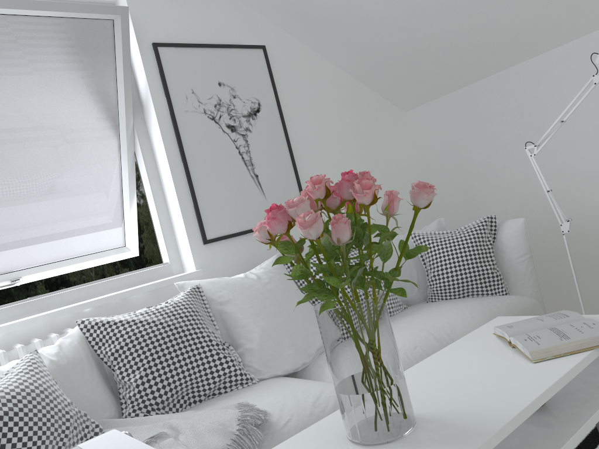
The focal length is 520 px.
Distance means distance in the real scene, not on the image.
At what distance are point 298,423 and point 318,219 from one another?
90 cm

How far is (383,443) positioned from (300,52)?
8.84 ft

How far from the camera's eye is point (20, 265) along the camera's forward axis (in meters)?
2.61

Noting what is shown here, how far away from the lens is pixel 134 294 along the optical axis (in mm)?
2350

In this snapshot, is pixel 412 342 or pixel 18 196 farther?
pixel 18 196

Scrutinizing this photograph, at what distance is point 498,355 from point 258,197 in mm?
1734

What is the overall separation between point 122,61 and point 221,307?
4.34 ft

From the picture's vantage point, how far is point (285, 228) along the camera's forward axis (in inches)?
43.6

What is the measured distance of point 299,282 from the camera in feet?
8.16

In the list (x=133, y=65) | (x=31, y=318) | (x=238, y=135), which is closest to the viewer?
(x=31, y=318)

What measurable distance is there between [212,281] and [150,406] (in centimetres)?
61

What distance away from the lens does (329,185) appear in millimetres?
1159

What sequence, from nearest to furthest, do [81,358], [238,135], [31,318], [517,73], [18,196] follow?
[81,358]
[31,318]
[18,196]
[238,135]
[517,73]

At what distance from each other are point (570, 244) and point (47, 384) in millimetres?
2855

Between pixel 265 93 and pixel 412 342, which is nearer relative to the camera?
pixel 412 342

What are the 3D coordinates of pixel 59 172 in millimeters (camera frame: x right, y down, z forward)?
(-1191, -260, 2572)

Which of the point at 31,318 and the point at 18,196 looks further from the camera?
the point at 18,196

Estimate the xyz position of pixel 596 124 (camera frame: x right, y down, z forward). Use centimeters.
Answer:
(164, -55, 287)

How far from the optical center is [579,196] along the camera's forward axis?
9.86 feet

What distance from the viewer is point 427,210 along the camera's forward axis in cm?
381

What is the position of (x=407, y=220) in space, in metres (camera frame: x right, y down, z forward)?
(0.76, -0.03, 3.66)

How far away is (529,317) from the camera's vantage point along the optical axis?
1765 mm

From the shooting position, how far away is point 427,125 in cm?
371
